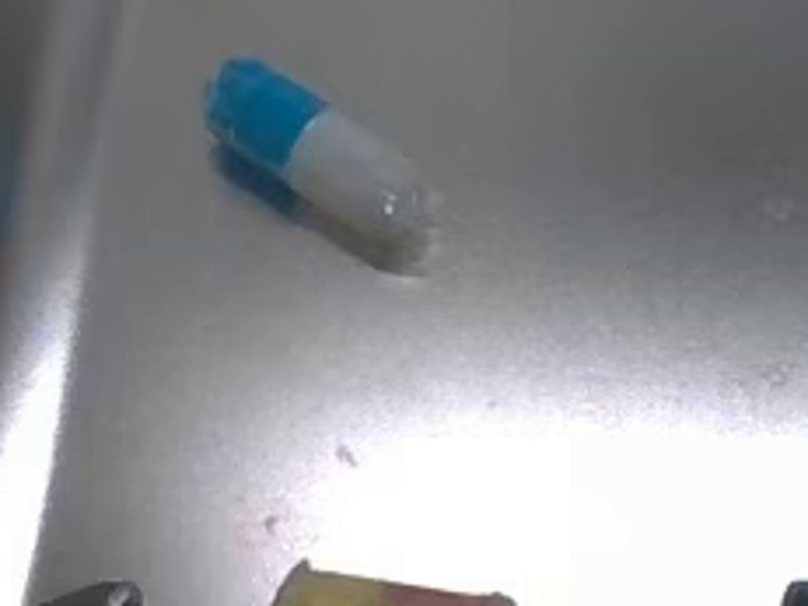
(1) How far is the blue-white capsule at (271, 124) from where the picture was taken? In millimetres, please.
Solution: 115
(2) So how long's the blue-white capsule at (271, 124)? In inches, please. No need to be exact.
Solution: 1
